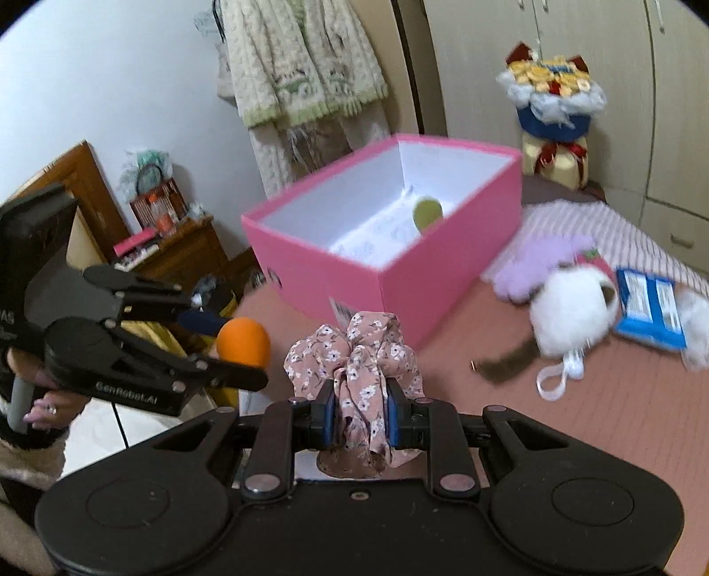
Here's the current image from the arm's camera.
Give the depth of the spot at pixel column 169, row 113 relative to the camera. 44.2 inches.
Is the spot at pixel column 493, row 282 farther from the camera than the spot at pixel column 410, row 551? Yes.
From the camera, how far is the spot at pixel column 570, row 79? 19.4 inches.
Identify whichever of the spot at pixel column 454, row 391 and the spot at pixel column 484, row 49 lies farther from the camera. The spot at pixel column 484, row 49.
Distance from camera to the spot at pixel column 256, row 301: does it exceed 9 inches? Yes.
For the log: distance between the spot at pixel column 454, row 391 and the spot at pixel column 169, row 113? 63.4 inches.
